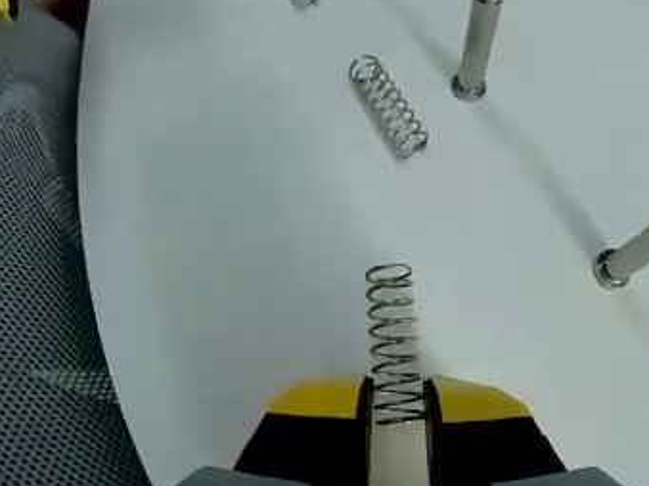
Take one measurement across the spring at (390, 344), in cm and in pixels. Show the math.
Actual size ≈ 1.6 cm
Opposite edges: (369, 346), (415, 342)
Size in pixels = sqrt((415 - 369)^2 + (346 - 342)^2) = 46 px
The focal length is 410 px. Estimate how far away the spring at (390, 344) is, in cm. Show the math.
Depth = focal length * actual size / size in pixels = 410 * 1.6 / 46 = 14.3 cm
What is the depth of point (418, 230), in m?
0.157
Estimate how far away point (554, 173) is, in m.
0.171
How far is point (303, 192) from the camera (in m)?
0.165
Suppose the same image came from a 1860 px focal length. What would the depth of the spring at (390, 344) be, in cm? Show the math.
Depth = focal length * actual size / size in pixels = 1860 * 1.6 / 46 = 64.7 cm
